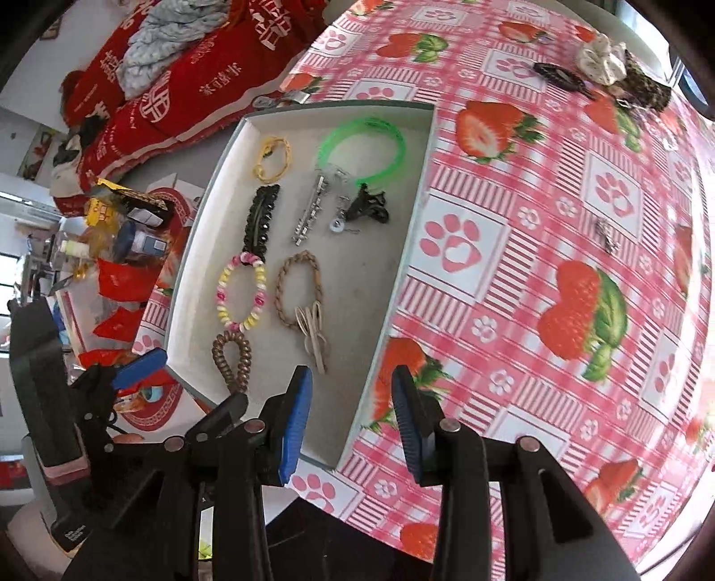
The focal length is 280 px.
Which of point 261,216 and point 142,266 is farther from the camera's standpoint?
point 142,266

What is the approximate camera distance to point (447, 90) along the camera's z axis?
0.202 meters

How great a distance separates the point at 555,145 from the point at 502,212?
102 mm

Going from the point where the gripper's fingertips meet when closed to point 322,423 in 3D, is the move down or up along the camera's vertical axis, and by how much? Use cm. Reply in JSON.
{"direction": "down", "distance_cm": 5.9}

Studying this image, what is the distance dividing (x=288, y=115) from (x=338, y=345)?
0.768 ft

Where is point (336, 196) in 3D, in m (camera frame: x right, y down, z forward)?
(-0.012, -0.093, 0.222)

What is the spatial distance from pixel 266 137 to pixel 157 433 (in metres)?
0.792

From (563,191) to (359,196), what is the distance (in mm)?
174

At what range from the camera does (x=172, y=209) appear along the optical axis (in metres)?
0.615

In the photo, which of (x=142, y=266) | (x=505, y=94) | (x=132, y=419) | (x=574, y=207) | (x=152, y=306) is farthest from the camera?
(x=132, y=419)

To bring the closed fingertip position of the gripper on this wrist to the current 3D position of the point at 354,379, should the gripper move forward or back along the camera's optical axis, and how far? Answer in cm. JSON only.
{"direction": "forward", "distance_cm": 7.4}

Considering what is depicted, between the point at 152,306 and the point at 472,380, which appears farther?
the point at 152,306

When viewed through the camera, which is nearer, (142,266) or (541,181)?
(541,181)

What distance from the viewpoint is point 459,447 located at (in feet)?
0.219

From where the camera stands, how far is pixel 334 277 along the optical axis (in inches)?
8.52

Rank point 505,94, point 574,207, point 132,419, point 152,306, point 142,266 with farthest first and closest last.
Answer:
point 132,419, point 142,266, point 152,306, point 505,94, point 574,207

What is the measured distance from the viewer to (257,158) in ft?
0.849

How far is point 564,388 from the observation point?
0.153m

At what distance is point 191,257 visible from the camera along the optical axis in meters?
0.247

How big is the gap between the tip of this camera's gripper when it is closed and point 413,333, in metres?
0.083

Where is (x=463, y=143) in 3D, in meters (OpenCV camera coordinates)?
(0.099, -0.140, 0.195)

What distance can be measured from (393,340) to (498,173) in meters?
0.163

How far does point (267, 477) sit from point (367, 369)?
0.454 ft

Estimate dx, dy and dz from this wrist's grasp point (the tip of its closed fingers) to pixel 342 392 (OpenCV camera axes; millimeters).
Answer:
(-7, 31, 76)

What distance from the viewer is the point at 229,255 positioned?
0.259 meters

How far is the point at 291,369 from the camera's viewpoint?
0.724 ft

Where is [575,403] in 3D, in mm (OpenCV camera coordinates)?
(173, 75, 148)
